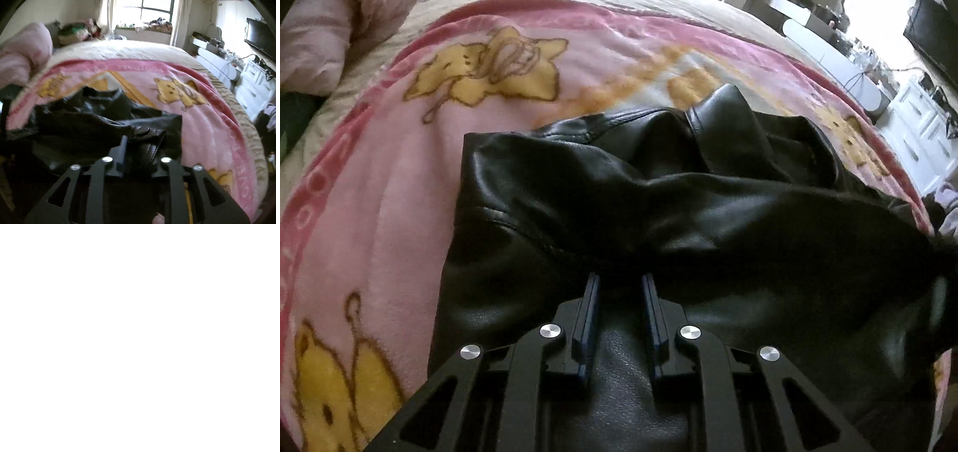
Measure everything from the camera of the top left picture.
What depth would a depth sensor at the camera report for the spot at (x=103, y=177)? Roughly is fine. around 2 inches
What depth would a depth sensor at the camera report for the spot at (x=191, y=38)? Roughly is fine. around 71 inches
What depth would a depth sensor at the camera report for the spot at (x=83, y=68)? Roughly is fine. around 19 inches
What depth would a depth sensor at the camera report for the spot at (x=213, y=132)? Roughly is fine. around 9 inches
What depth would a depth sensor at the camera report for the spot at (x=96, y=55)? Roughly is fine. around 27 inches
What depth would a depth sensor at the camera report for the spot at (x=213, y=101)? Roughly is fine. around 13 inches
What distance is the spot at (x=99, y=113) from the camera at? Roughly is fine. around 10 inches
